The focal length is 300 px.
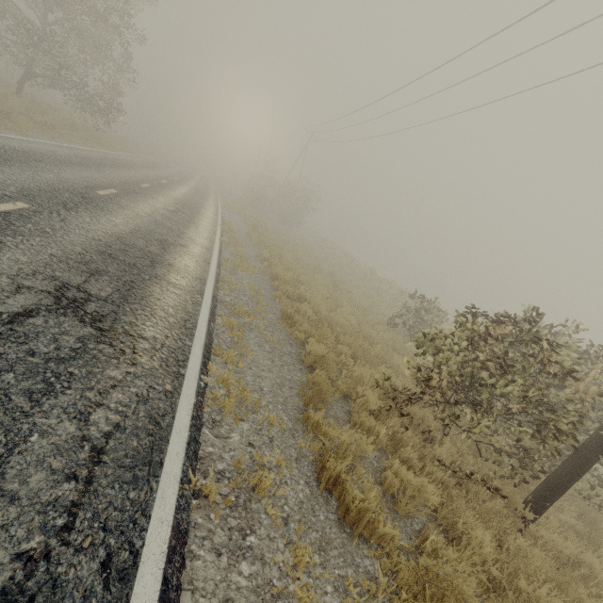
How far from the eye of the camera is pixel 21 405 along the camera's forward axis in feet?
7.93

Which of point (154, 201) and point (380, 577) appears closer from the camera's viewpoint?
point (380, 577)

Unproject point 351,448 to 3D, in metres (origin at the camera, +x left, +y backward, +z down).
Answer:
(-0.62, -3.72, 1.81)

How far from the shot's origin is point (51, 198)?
6543mm

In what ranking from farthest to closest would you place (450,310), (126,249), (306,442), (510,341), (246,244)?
(450,310) → (246,244) → (126,249) → (510,341) → (306,442)

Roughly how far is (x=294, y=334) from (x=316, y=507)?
4.22 m

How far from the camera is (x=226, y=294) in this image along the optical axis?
7520mm

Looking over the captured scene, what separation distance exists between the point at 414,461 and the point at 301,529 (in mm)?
2693

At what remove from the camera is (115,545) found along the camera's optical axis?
6.52 ft

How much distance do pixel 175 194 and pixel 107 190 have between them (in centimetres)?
695

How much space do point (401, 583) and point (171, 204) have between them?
13769 mm

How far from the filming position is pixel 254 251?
1480 centimetres

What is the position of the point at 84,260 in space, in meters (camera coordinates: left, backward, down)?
(3.55, -4.93, -0.67)

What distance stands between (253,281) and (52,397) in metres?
7.52

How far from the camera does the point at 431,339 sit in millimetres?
5465

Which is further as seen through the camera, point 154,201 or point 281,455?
point 154,201

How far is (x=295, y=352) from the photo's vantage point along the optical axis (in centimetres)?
659

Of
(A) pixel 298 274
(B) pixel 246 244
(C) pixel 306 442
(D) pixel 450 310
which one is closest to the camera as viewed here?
(C) pixel 306 442

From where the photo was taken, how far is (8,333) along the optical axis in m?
2.94

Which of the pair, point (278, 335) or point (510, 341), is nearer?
point (510, 341)

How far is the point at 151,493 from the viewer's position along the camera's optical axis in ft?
7.86

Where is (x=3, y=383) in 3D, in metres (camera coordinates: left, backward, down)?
(2.46, -2.49, 0.68)

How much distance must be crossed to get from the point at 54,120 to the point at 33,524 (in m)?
23.6
